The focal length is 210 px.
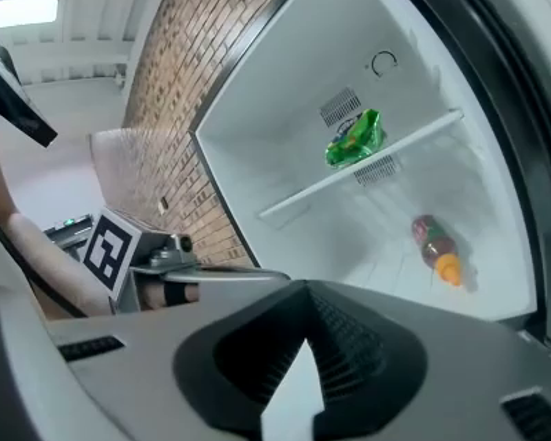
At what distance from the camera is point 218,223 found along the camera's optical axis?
1.140m

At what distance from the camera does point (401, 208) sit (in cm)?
36.1

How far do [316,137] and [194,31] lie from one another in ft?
2.911

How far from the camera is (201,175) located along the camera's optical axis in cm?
106.1

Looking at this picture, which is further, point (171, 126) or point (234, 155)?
point (171, 126)

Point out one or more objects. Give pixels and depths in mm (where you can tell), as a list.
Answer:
- shelf (313,190)
- green bottle (353,138): 233 mm
- red-labelled bottle (435,247): 248 mm

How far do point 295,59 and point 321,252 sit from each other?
0.382m

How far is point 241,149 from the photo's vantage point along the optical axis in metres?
0.407

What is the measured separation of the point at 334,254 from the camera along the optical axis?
47.2 cm

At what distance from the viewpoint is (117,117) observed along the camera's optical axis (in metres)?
1.747

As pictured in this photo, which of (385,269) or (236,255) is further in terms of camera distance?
(236,255)

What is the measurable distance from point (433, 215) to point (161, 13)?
5.484 ft

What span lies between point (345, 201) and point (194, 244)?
1.302 m

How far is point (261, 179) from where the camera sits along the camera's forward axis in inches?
16.52

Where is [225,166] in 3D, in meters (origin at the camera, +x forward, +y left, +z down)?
(0.383, 0.097, -0.100)

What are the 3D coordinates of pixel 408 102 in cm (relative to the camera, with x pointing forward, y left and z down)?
(26.5, -22.1, -19.0)

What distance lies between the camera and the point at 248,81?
10.17 inches

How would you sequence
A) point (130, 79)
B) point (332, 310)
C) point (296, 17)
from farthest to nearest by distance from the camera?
1. point (130, 79)
2. point (296, 17)
3. point (332, 310)
